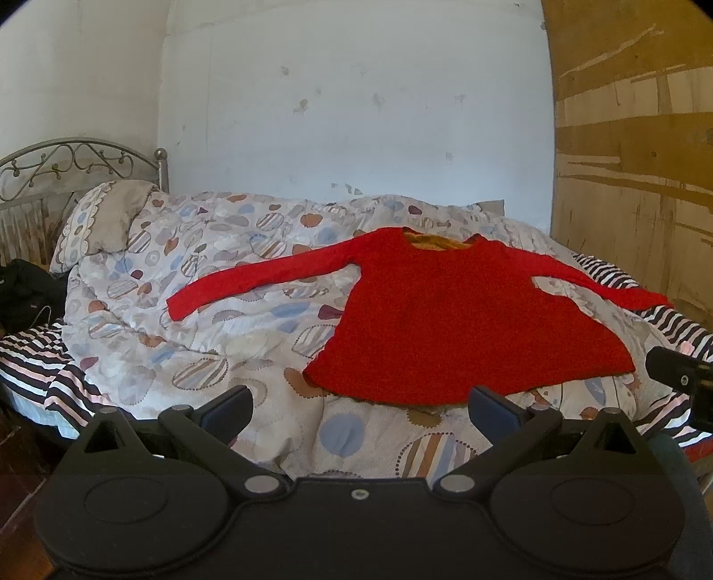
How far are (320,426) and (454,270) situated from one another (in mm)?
425

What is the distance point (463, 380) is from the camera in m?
0.346

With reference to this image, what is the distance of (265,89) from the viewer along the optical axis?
1524mm

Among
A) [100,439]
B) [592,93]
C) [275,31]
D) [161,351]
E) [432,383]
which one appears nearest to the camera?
[100,439]

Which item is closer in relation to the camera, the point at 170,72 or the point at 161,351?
the point at 161,351

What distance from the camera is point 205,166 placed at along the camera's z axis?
1.720 m

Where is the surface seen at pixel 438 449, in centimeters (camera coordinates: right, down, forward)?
(7.4, 13.3, 29.2)

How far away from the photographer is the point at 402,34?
1341mm

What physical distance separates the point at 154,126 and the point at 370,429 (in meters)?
2.228

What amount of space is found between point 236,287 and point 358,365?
34.2 centimetres

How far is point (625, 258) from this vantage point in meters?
0.961

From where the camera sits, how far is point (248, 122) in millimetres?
1608

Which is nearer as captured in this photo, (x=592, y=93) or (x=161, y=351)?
(x=161, y=351)

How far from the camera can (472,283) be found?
1.886 ft

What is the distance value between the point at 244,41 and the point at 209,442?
2179 mm

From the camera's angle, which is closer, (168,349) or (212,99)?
(168,349)

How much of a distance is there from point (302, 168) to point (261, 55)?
76.6 centimetres

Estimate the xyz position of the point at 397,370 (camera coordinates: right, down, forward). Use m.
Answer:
(0.041, 0.070, 0.375)

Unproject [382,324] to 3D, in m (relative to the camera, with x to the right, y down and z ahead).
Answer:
(0.029, 0.021, 0.461)

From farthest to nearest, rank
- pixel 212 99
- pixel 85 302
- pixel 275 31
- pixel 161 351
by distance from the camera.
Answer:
pixel 212 99 > pixel 275 31 > pixel 85 302 > pixel 161 351

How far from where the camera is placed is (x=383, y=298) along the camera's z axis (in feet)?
1.748

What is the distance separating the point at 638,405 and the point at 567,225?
58.18 inches

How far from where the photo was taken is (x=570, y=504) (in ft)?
0.151
